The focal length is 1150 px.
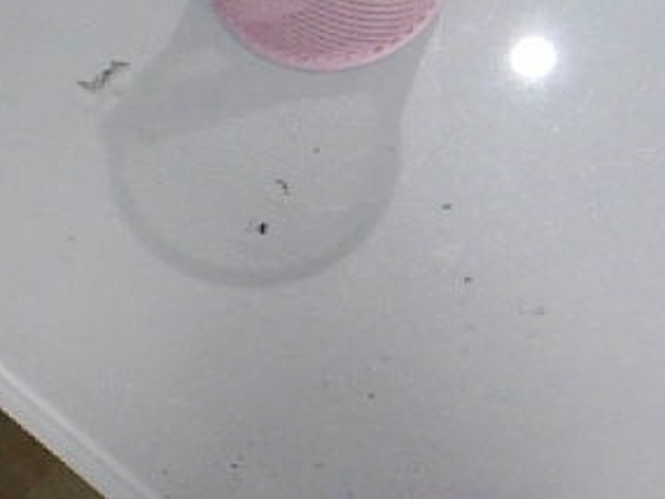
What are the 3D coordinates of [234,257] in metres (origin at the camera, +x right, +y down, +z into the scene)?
(-0.030, 0.003, 0.356)

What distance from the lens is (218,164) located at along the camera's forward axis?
36.8cm

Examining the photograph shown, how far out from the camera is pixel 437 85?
0.379 m

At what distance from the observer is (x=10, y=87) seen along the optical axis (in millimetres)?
378

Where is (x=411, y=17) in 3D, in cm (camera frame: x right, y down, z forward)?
(2.5, -7.2, 36.9)

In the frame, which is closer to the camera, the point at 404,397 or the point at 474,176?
the point at 404,397

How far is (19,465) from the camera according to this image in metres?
1.163

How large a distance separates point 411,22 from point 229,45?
60mm

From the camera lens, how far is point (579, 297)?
0.352 meters

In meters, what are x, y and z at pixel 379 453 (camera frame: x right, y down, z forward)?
(0.014, 0.060, 0.333)

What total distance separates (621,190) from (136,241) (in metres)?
0.152

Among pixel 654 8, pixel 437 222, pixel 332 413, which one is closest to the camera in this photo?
pixel 332 413

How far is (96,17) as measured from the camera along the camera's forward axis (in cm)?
38.8

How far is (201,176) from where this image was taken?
1.203 ft

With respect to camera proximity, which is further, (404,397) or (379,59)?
(379,59)

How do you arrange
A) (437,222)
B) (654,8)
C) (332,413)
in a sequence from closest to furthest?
(332,413)
(437,222)
(654,8)

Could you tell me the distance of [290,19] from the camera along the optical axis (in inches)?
13.89

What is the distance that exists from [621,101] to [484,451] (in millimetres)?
124

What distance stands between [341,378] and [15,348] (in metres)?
0.100

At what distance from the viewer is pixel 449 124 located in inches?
14.71

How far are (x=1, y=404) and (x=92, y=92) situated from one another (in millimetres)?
107

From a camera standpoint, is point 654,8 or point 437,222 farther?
point 654,8

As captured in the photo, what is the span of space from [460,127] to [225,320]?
0.323 ft
